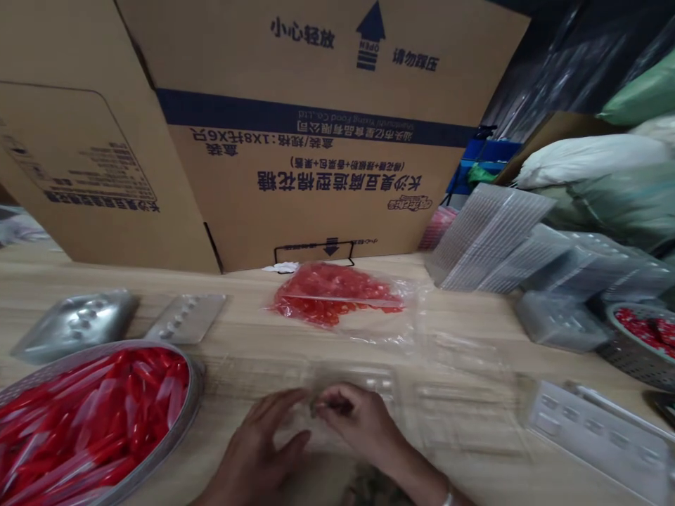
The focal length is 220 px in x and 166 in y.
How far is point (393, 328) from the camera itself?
492 millimetres

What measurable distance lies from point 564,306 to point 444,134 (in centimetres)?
62.5

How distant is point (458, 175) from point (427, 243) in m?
1.05

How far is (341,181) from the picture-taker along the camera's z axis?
519mm

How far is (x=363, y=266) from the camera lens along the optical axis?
70.7cm

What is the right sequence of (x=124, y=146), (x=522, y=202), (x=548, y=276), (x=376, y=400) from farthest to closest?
(x=548, y=276) → (x=522, y=202) → (x=124, y=146) → (x=376, y=400)

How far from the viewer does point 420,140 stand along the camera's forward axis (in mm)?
501

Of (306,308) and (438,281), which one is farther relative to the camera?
(438,281)

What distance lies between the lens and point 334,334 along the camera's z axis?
46.1cm

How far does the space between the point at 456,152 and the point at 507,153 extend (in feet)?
4.98

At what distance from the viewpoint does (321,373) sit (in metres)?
0.39

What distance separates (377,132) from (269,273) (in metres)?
0.52

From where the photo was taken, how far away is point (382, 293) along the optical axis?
57.6 cm

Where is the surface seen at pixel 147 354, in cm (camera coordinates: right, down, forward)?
(-31.8, 22.6, 37.2)

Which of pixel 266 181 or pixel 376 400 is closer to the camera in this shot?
pixel 376 400

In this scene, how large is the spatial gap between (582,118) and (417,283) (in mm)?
1601

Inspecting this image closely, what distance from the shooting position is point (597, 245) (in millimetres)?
522

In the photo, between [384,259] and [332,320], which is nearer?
[332,320]

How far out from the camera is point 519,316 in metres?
0.58

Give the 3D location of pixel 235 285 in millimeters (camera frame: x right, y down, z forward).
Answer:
(-262, 114, 574)

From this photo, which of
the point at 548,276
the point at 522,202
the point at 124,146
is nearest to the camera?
the point at 124,146

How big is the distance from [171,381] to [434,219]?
832mm

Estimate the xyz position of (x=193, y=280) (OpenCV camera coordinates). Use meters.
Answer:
(-0.378, 0.098, 0.585)
